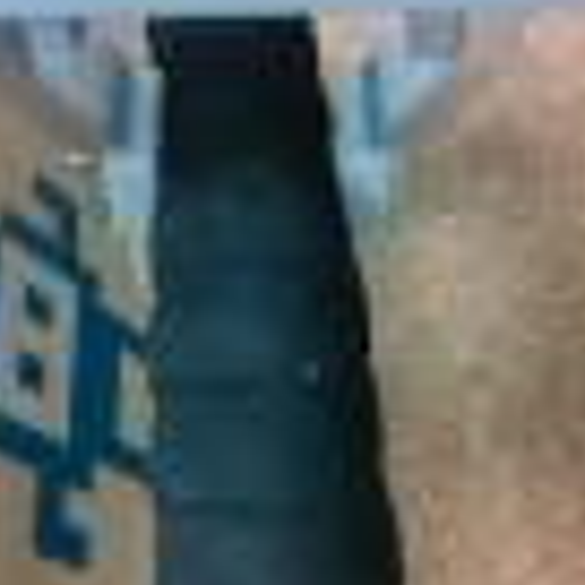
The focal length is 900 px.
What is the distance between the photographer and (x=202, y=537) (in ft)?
0.382

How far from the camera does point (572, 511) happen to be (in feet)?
0.792

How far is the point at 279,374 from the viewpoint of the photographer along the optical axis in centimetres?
12.4

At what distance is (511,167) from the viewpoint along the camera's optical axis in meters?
0.297

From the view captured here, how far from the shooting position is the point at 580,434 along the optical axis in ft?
0.820

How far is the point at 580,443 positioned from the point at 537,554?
1.28 inches

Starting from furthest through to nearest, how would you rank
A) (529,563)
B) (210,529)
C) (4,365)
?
(529,563), (4,365), (210,529)

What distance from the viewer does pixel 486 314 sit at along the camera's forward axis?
10.95 inches

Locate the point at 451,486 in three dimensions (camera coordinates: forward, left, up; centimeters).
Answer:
(25.8, -4.5, -5.5)

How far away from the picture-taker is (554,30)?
0.314m

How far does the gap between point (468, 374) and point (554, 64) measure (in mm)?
113

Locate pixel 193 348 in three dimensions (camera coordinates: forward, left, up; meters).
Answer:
(0.128, 0.014, -0.008)

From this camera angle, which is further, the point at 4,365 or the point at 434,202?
the point at 434,202

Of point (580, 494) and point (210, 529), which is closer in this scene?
point (210, 529)

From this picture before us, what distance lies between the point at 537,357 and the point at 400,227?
0.067 m

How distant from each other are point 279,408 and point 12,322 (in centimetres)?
6.9

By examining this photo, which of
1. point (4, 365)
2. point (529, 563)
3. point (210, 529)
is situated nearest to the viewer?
point (210, 529)

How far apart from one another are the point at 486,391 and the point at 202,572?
167 mm

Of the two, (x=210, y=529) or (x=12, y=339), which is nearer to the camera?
(x=210, y=529)

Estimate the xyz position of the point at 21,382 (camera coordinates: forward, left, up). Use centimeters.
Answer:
(16.7, 5.0, -1.7)

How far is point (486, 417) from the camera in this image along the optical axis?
0.263m

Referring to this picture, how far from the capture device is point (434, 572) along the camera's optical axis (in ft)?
0.819
